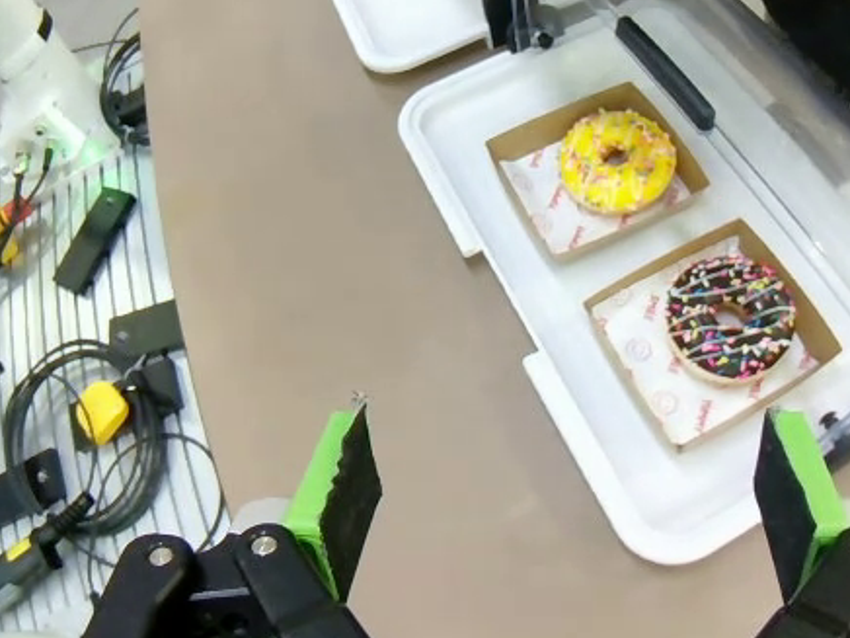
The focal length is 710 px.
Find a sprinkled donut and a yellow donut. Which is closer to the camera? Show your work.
Sprinkled donut: pixel (728, 356), depth ≈ 46.3 cm
Yellow donut: pixel (618, 160), depth ≈ 56.4 cm
Comparison: 46.3 < 56.4
Closer to the camera: sprinkled donut
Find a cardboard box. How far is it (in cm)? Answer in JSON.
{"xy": [566, 229], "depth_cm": 56.4}
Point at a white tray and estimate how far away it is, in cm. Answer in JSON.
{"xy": [675, 508], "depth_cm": 44.4}
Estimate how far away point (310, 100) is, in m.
0.683
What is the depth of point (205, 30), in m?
0.769
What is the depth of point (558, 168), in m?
0.583
